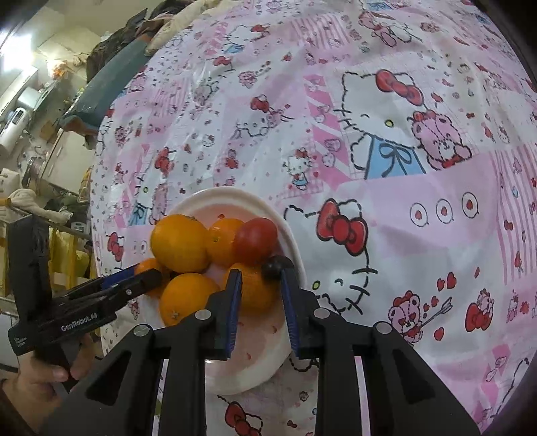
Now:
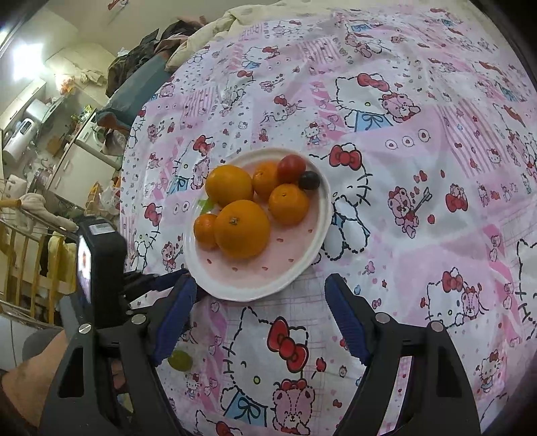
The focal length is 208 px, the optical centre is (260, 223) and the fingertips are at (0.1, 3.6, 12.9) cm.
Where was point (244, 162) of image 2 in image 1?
[201, 203]
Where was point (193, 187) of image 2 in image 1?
[151, 222]
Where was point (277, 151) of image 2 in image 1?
[242, 197]
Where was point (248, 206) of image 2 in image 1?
[193, 292]
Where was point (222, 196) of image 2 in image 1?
[167, 261]
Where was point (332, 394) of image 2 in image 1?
out of view
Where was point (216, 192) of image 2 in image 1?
[161, 254]
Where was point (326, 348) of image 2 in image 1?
out of view
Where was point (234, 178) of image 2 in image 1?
[179, 244]
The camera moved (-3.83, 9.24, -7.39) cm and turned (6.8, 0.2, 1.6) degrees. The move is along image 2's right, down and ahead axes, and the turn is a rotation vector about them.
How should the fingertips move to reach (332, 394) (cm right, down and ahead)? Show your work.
Match in image 1: out of view, so can't triangulate
Depth by eye ≈ 12.3 cm
Right of the camera ≈ 6.2 cm
Down from the camera ≈ 14.6 cm
Offset = (right, down, depth) - fingertips = (6.2, 14.6, 12.3) - (0.1, 3.6, 12.9) = (6.1, 11.0, -0.6) cm
Between the fingers? no
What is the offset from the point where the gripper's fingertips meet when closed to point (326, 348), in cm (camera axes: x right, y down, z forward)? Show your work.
Match in image 1: out of view, so can't triangulate
Depth by eye ≈ 15.4 cm
Right of the camera ≈ 5.9 cm
Down from the camera ≈ 11.2 cm
Offset = (right, down, depth) - fingertips = (5.9, 11.2, 15.4) - (0.1, 3.6, 12.9) = (5.8, 7.6, 2.5) cm
Between the fingers? no
